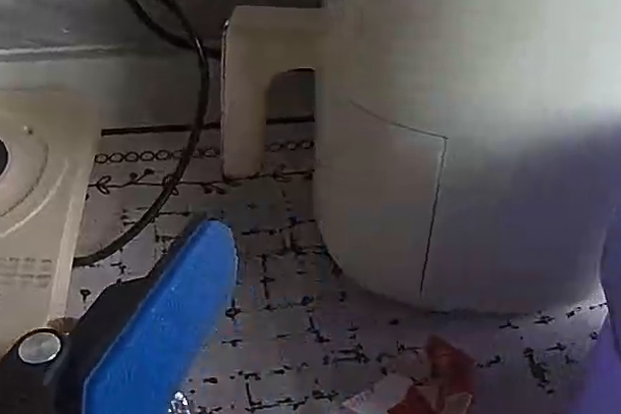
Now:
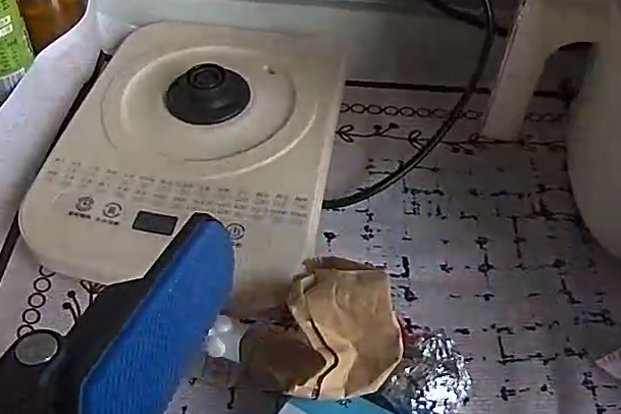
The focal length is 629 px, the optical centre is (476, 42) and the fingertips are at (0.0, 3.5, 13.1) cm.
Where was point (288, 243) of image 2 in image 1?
[34, 306]
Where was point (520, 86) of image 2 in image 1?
[244, 120]
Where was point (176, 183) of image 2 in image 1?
out of view
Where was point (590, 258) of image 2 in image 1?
[342, 291]
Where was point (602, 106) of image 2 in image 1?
[319, 134]
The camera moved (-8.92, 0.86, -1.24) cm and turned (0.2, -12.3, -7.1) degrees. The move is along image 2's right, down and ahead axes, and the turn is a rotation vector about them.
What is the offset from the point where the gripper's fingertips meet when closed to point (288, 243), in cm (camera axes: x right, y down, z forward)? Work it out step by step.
Match in image 1: (34, 306)
Lens distortion: too large to triangulate
Depth ≈ 29.8 cm
Right of the camera ≈ -9.6 cm
Down from the camera ≈ 10.2 cm
From the fingertips = (right, down, depth) − fingertips = (-9.6, 10.2, 29.8) − (0.0, 3.5, 13.1) = (-9.6, 6.7, 16.7) cm
Would closing now pinch that exact spot? no
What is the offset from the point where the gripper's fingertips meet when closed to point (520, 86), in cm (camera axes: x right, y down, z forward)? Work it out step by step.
Match in image 1: (244, 120)
Lens distortion: too large to triangulate
Depth ≈ 38.4 cm
Right of the camera = (x − centre x) × depth ÷ focal length = (520 − 476) × 38.4 ÷ 629 = 2.7 cm
Down from the camera = (y − centre y) × depth ÷ focal length = (86 − 42) × 38.4 ÷ 629 = 2.7 cm
From the fingertips = (right, down, depth) − fingertips = (2.7, 2.7, 38.4) − (0.0, 3.5, 13.1) = (2.7, -0.8, 25.3) cm
Would closing now pinch that exact spot? no
